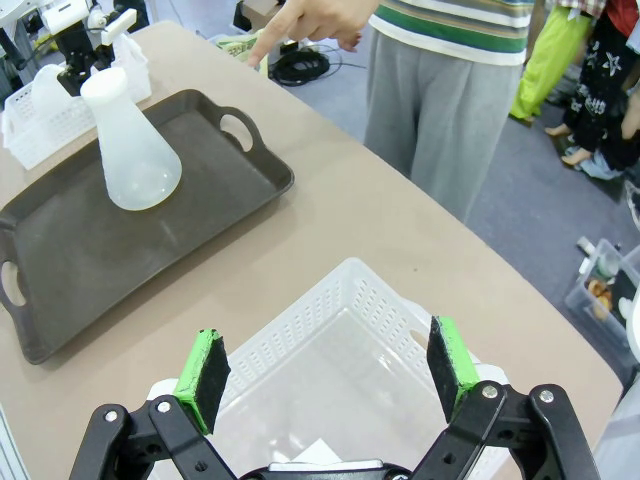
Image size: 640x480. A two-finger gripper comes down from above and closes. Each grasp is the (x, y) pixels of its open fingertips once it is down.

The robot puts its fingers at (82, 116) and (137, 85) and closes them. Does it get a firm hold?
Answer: Yes

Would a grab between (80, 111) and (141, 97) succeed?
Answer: Yes

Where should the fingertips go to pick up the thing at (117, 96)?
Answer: [[79, 111], [142, 100]]

